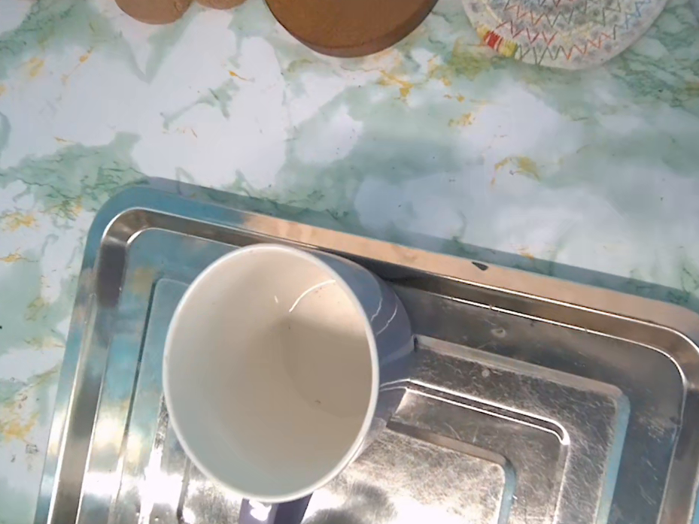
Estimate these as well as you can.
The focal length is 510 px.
Estimate depth: the spot at pixel (259, 164).
A. 29.4 centimetres
B. 80.5 centimetres
C. 48.7 centimetres
D. 133.3 centimetres
=> A
Depth to the spot at pixel (578, 289), please.
A. 64.2 centimetres
B. 38.3 centimetres
C. 22.8 centimetres
=> C
Tell me the distance between the camera and the spot at pixel (53, 282).
A. 33.4 centimetres
B. 17.5 centimetres
C. 9.2 centimetres
=> A
